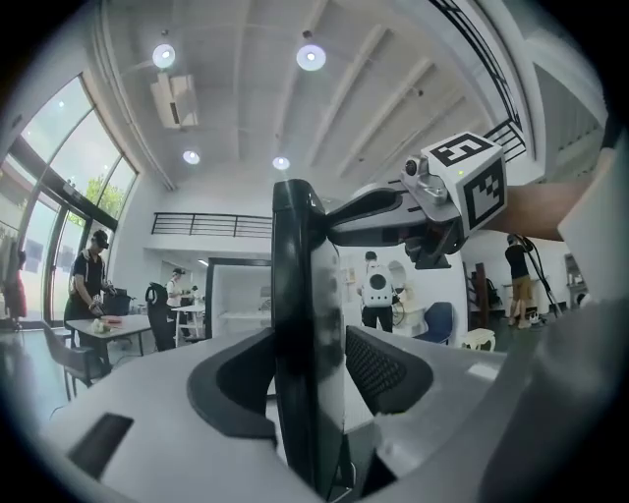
1. How far is the point at x=260, y=246 from me, looking through this camera?
465cm.
2. Measure how far the point at x=260, y=246 and the point at x=212, y=227 are from each other.
174cm.
3. Report the depth value at the point at x=193, y=222.
405cm.
4. The point at x=193, y=172 — depth?
424cm.
5. Depth of the point at x=212, y=227 from the viewer?
429cm.
6. What's the as-the-crow-flies distance from the point at x=209, y=200 to the point at x=340, y=184?
521cm.
7. Is the point at x=340, y=184 less than 400cm away from where the picture was taken? Yes or no?
No.
